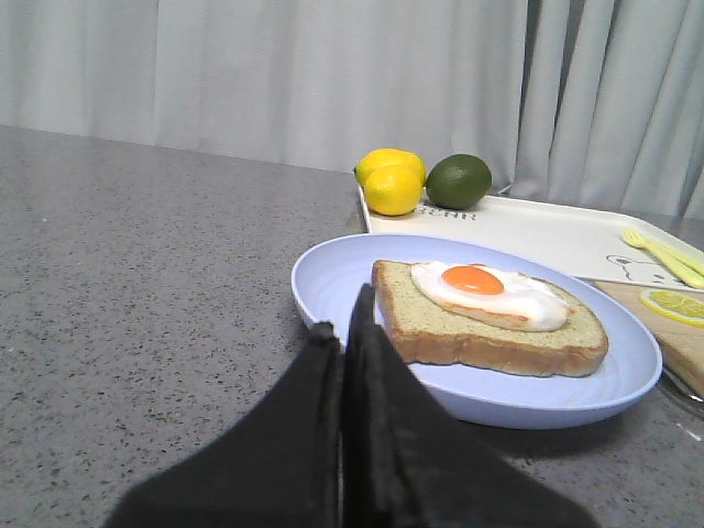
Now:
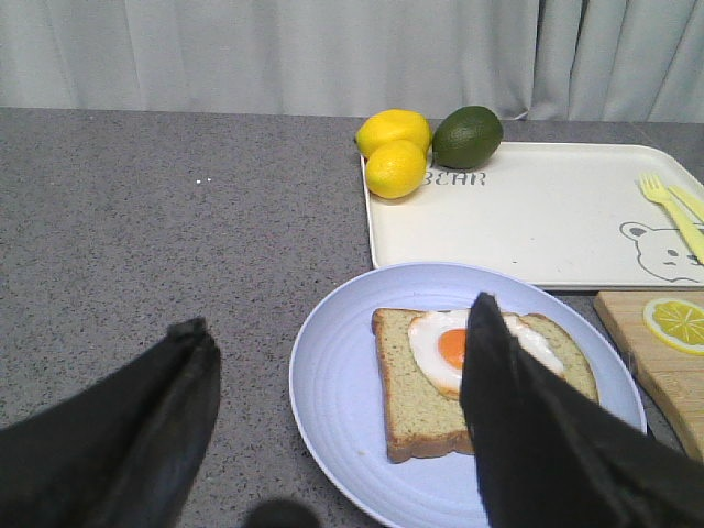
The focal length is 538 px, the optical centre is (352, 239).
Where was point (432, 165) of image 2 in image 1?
[426, 203]
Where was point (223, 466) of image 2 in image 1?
[212, 353]
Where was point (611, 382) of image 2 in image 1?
[617, 324]
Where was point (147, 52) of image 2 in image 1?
[168, 89]
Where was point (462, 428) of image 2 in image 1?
[470, 332]
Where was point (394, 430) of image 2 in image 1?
[399, 326]
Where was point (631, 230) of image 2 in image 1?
[617, 260]
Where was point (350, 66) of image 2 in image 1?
[352, 125]
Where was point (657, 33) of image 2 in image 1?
[624, 125]
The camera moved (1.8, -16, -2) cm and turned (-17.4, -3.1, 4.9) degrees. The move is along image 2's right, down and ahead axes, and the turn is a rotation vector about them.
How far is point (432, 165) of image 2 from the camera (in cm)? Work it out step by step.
Same point in image 1: (426, 203)
Lens distortion: small
Corrected for the turn = (426, 203) rotated by (17.4, 3.1, -4.9) degrees = (452, 21)
Shift in y = 21 - 165 = -144 px
Pixels from centre = 21 - 239 = -218 px
Depth = (focal length * move down - pixels from centre * move ahead) / shift = (538 * (-16) - (-218) * (-2)) / (-144) = (-8608 - 436) / (-144) = -9044 / (-144) = 62.8 cm
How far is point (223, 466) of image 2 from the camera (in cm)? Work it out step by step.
Same point in image 1: (212, 353)
Lens distortion: small
Corrected for the turn = (212, 353) rotated by (17.4, 3.1, -4.9) degrees = (248, 198)
Shift in y = 198 - 466 = -268 px
Pixels from centre = 198 - 239 = -41 px
Depth = (focal length * move down - pixels from centre * move ahead) / shift = (538 * (-16) - (-41) * (-2)) / (-268) = (-8608 - 82) / (-268) = -8690 / (-268) = 32.4 cm
